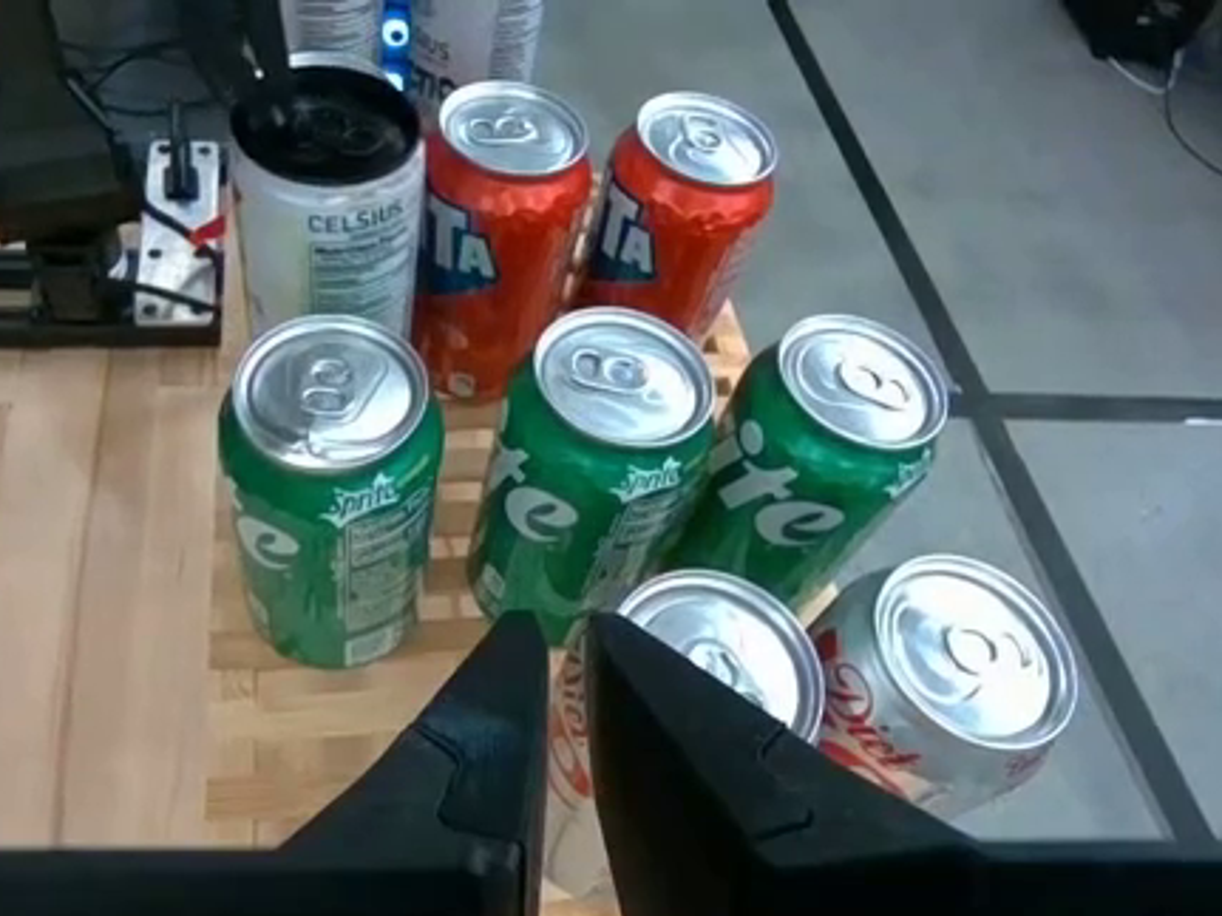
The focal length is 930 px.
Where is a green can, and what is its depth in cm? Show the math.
Location: (327, 412)
Edge pixels: (231, 492), (432, 492)
Size in the image = 432 - 231 = 201 px
Actual size: about 5.5 cm
Distance = focal length * actual size / size in the image = 930 * 5.5 / 201 = 25.4 cm
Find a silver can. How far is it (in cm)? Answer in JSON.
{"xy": [951, 679], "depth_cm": 22.6}
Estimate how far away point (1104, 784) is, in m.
1.457
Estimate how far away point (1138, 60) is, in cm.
281.0
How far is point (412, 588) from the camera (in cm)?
30.8
